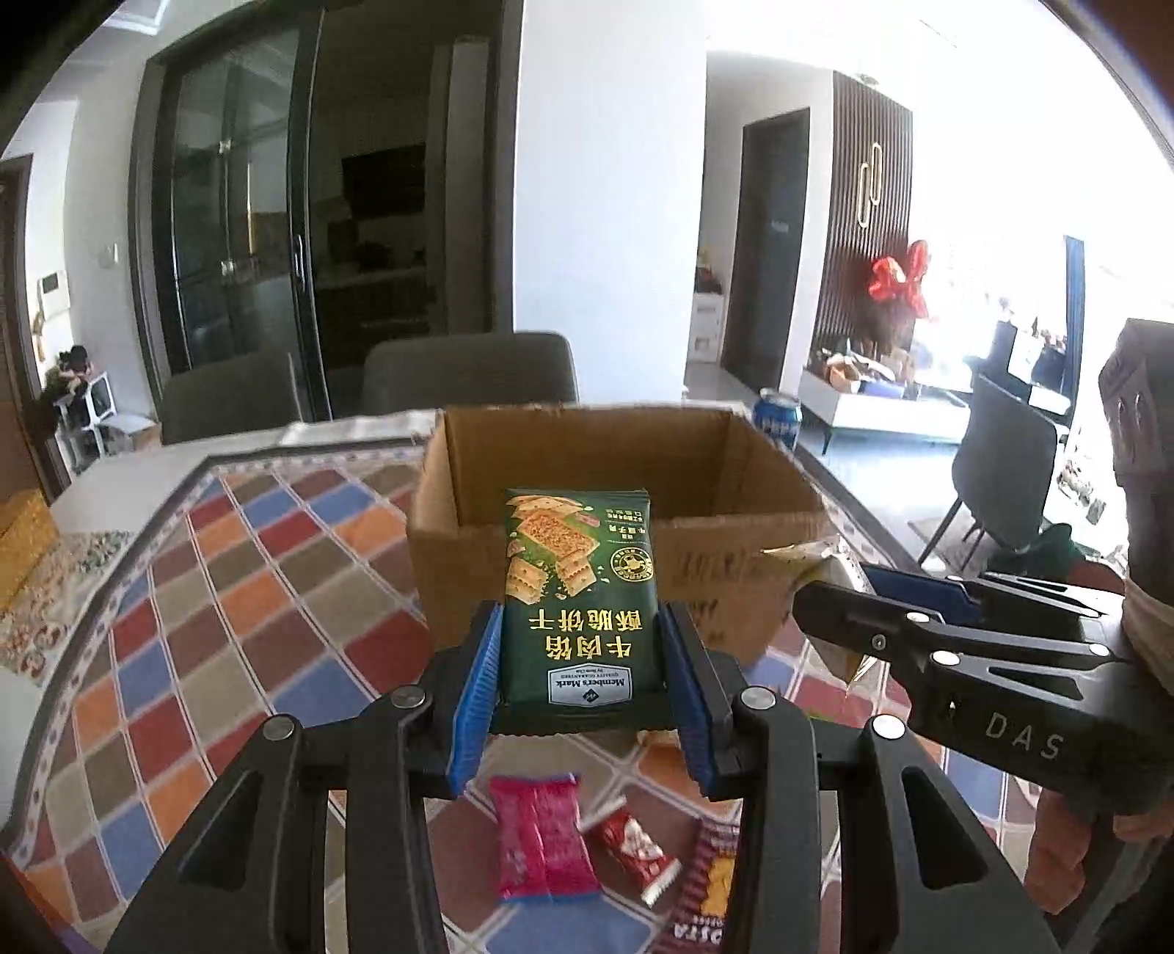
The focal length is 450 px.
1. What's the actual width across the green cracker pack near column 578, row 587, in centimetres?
Something like 4.2 centimetres.
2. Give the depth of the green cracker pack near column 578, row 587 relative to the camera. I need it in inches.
Around 4.9 inches.
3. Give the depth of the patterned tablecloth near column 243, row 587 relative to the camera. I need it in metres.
0.347 metres from the camera.
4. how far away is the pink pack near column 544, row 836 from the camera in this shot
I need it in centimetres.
About 19.4 centimetres.
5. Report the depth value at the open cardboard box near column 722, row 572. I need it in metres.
Estimated at 0.233 metres.
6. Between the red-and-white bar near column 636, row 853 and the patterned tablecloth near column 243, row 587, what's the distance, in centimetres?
That's roughly 40.8 centimetres.
